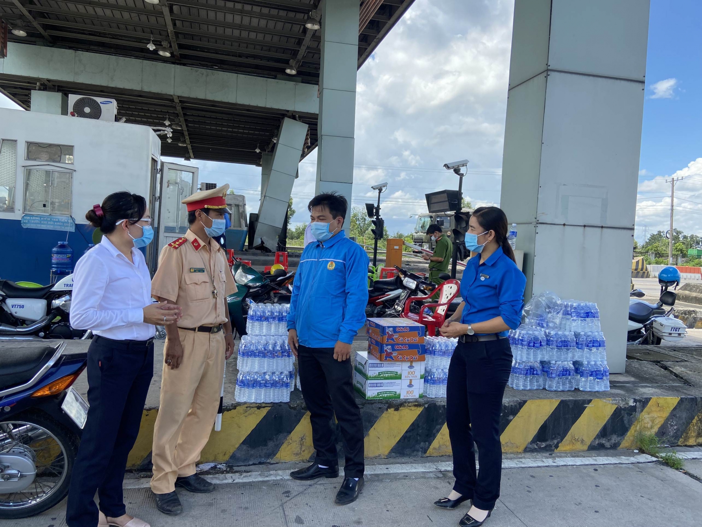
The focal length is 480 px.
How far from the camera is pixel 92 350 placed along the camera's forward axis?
248 cm

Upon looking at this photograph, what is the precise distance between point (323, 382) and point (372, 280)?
5688 millimetres

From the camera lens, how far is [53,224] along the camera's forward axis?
8680 millimetres

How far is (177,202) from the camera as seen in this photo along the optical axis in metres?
10.2

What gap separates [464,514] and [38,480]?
258cm

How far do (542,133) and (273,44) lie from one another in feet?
37.8

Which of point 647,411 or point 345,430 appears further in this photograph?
point 647,411

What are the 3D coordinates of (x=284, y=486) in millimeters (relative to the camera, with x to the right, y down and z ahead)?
(-458, 1532, 3281)

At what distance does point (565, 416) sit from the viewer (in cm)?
410

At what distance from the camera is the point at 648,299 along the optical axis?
1566 centimetres

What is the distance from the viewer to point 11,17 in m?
13.6

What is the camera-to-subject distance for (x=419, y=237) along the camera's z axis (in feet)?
109

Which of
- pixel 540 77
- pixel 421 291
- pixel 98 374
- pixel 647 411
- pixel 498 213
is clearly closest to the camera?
pixel 98 374

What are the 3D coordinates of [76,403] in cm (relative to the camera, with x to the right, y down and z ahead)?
(-162, 83, 283)

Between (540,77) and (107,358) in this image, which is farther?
(540,77)

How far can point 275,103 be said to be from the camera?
1716 cm

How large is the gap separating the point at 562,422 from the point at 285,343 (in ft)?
8.10

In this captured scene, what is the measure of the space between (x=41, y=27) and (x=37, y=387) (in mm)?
15408

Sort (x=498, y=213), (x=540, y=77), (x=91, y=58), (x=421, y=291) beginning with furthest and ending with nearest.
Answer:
(x=91, y=58) > (x=421, y=291) > (x=540, y=77) > (x=498, y=213)

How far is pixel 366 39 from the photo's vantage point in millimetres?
14242

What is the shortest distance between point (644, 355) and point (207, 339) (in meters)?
5.52

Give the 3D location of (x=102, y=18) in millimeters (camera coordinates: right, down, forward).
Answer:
(-6903, -6791, 13266)

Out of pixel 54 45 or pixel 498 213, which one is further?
pixel 54 45
